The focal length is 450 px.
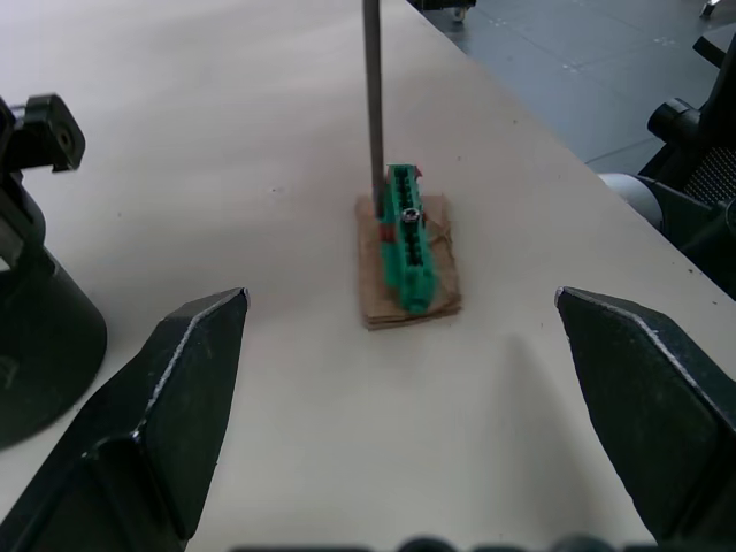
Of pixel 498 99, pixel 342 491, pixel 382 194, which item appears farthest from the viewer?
pixel 498 99

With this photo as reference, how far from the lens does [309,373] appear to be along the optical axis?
108 millimetres

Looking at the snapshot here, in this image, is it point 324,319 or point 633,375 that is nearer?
point 633,375

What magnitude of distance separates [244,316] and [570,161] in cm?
12.3

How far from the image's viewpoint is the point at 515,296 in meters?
0.121

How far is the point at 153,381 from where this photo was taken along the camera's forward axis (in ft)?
0.209

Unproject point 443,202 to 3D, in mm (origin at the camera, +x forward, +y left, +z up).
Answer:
(143, -25, 23)

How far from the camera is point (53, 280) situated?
0.102 meters

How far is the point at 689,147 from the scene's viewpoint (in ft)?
1.555

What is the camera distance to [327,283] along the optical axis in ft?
0.414

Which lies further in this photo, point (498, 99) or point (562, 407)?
point (498, 99)

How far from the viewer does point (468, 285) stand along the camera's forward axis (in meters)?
0.124

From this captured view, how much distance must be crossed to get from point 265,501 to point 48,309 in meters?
0.063

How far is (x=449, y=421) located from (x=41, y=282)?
0.094 metres

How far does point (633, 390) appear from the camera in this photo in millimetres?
72

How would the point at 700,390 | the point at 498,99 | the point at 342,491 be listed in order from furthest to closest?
the point at 498,99 → the point at 342,491 → the point at 700,390

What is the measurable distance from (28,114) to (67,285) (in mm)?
39

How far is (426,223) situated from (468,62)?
115mm

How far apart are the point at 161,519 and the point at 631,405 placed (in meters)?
0.075

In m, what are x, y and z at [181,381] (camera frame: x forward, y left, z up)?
(0.068, 0.028, -0.016)

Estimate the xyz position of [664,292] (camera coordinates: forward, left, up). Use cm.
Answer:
(12.1, -8.1, -0.4)

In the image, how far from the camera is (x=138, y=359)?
69mm
